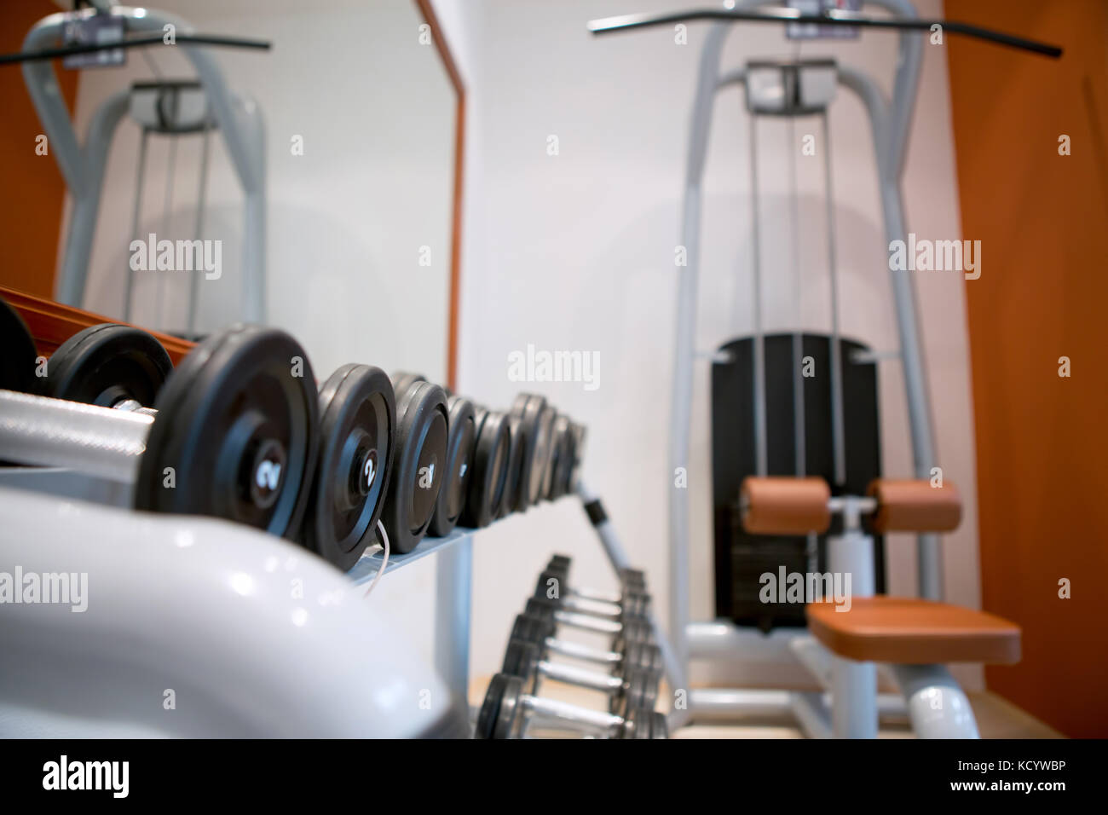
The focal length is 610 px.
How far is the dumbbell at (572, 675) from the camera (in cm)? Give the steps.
Opposite edges: (503, 661), (657, 700)
Physical size ~ 26.4 cm
Size in the image = sqrt((657 - 503)**2 + (700 - 661)**2) = 159 px
Distance from the camera = focal length * physical size / size in the image = 610 * 26.4 / 159 = 101.3 cm
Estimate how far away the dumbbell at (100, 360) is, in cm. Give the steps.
Opposite edges: (46, 365), (172, 365)
Physical size ~ 11.7 cm
Size in the image = 172 - 46 = 126 px
Distance from the camera = focal length * physical size / size in the image = 610 * 11.7 / 126 = 56.6 cm
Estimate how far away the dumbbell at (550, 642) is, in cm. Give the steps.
Opposite edges: (513, 626), (661, 666)
Physical size ~ 28.4 cm
Size in the image = sqrt((661 - 513)**2 + (666 - 626)**2) = 153 px
Distance from the camera = focal length * physical size / size in the image = 610 * 28.4 / 153 = 113.2 cm
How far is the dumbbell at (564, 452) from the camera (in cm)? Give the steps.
Opposite edges: (566, 415), (551, 501)
Physical size ~ 21.1 cm
Size in the image = sqrt((566 - 551)**2 + (501 - 415)**2) = 87 px
Distance from the camera = focal length * physical size / size in the image = 610 * 21.1 / 87 = 147.9 cm
